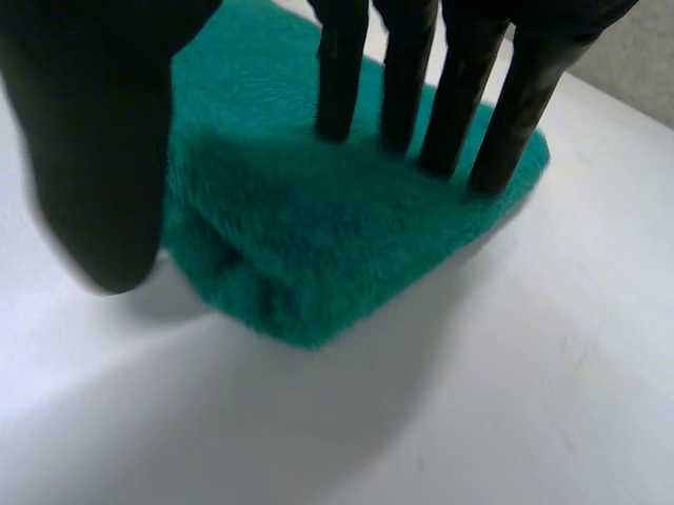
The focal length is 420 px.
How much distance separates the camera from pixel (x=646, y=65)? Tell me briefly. Close to 21.1in.
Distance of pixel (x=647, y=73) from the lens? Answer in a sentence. The depth is 21.2in.
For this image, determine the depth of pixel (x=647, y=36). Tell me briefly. Roughly 20.8in from the viewpoint.
